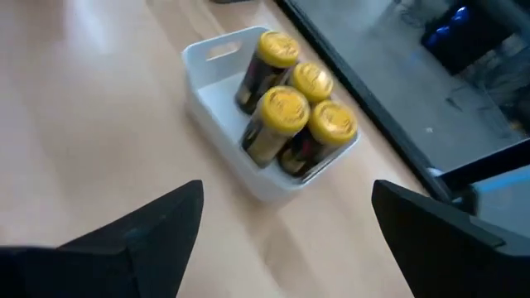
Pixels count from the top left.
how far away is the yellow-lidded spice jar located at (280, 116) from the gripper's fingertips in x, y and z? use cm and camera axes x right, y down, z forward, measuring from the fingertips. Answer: 0.4, -4.8, 13.9
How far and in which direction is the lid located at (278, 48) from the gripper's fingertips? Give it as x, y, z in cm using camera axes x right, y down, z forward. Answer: 0.4, -12.6, 17.8
